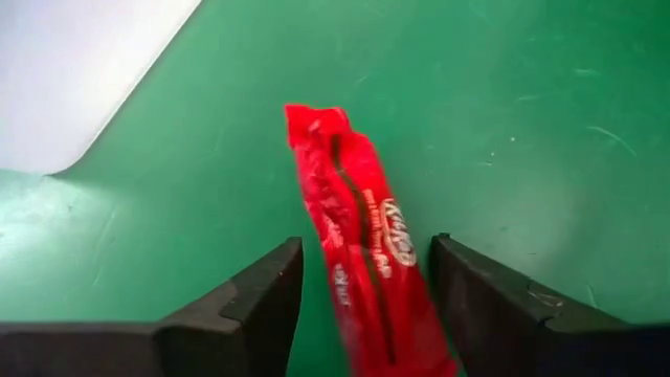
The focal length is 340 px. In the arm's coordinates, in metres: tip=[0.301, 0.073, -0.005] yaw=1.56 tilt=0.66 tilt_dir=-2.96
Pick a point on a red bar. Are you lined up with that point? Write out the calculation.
Red bar: pixel (360, 261)
Going straight down, the gripper lands at: (369, 250)
Error right in the image: about -0.001 m
Error up in the image: about -0.005 m
Image right, in the arm's axes = (cos(yaw), sin(yaw)) = (cos(1.56), sin(1.56)) = (0.011, 1.000)
Image up, in the arm's axes = (-sin(yaw), cos(yaw)) = (-1.000, 0.011)
Move = error right * image right + error up * image up = -0.001 * (0.011, 1.000) + (-0.005) * (-1.000, 0.011) = (0.005, -0.001) m
Target = tip + move = (0.301, 0.073) + (0.005, -0.001) = (0.306, 0.072) m
Distance to move = sqrt(0.005^2 + (-0.001)^2) = 0.005 m
Lined up (within 0.02 m)? 0.005 < 0.02, so yes
